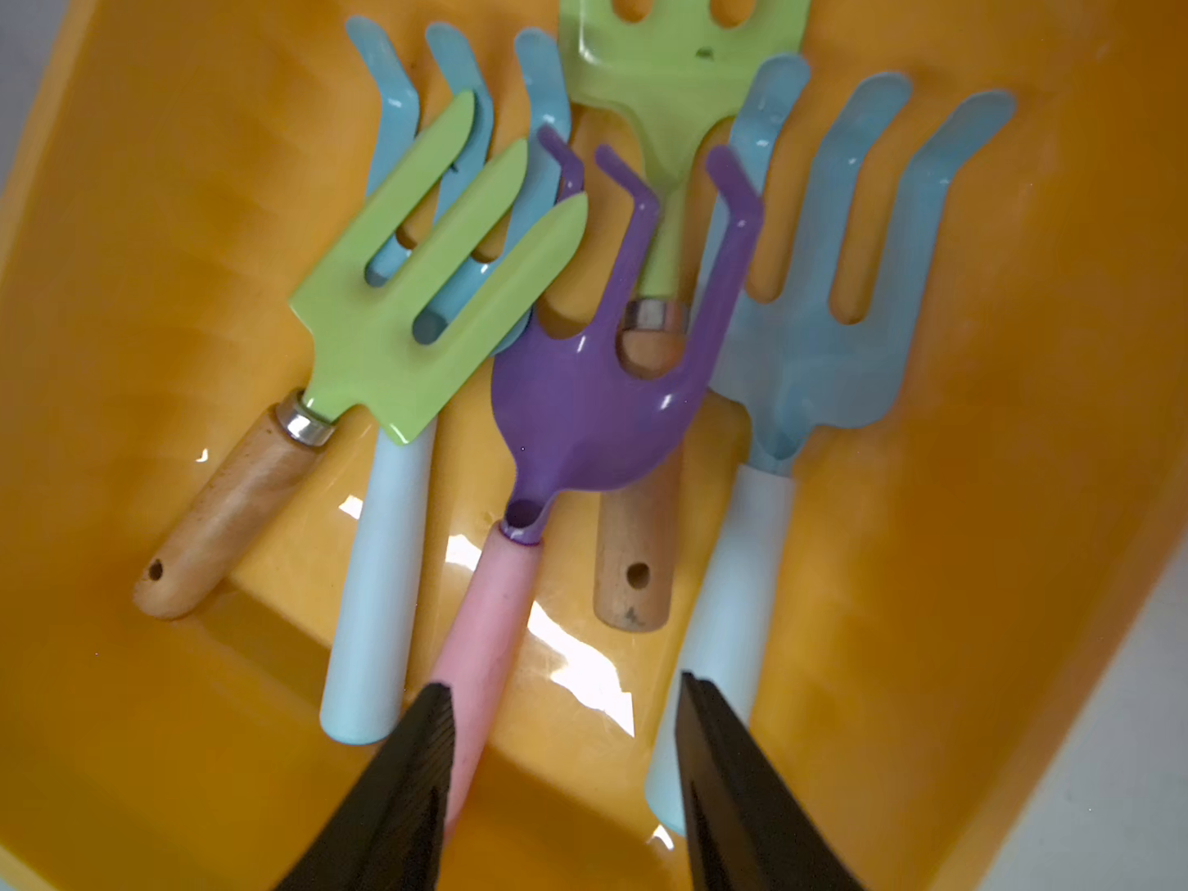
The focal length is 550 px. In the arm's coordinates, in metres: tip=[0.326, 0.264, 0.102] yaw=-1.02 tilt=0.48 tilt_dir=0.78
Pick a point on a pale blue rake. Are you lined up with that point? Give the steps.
Pale blue rake: at (378, 572)
Spot straight below the gripper: (602, 589)
Error right in the image ≈ -0.072 m
Error up in the image ≈ 0.000 m
Image right, in the arm's axes = (cos(yaw), sin(yaw)) = (cos(-1.02), sin(-1.02)) = (0.523, -0.852)
Image up, in the arm's axes = (-sin(yaw), cos(yaw)) = (0.852, 0.523)
Move = error right × image right + error up × image up = -0.072 × (0.523, -0.852) + 0.000 × (0.852, 0.523) = (-0.038, 0.061) m
New position = tip + move = (0.326, 0.264) + (-0.038, 0.061) = (0.288, 0.325) m
Length of the move = √((-0.038)² + 0.061²) = 0.072 m
Lined up (within 0.02 m)? 0.072 ≥ 0.02, so no
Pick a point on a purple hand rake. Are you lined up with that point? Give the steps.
Purple hand rake: at (580, 409)
Spot straight below the gripper: (602, 589)
Error right in the image ≈ -0.007 m
Error up in the image ≈ 0.048 m
Image right, in the arm's axes = (cos(yaw), sin(yaw)) = (cos(-1.02), sin(-1.02)) = (0.523, -0.852)
Image up, in the arm's axes = (-sin(yaw), cos(yaw)) = (0.852, 0.523)
Move = error right × image right + error up × image up = -0.007 × (0.523, -0.852) + 0.048 × (0.852, 0.523) = (0.037, 0.031) m
New position = tip + move = (0.326, 0.264) + (0.037, 0.031) = (0.363, 0.295) m
Length of the move = √(0.037² + 0.031²) = 0.048 m
Lined up (within 0.02 m)? 0.048 ≥ 0.02, so no
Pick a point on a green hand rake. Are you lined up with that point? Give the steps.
Green hand rake: at (408, 318)
Spot straight below the gripper: (602, 589)
Error right in the image ≈ -0.060 m
Error up in the image ≈ 0.074 m
Image right, in the arm's axes = (cos(yaw), sin(yaw)) = (cos(-1.02), sin(-1.02)) = (0.523, -0.852)
Image up, in the arm's axes = (-sin(yaw), cos(yaw)) = (0.852, 0.523)
Move = error right × image right + error up × image up = -0.060 × (0.523, -0.852) + 0.074 × (0.852, 0.523) = (0.032, 0.090) m
New position = tip + move = (0.326, 0.264) + (0.032, 0.090) = (0.358, 0.354) m
Length of the move = √(0.032² + 0.090²) = 0.096 m
Lined up (within 0.02 m)? 0.096 ≥ 0.02, so no
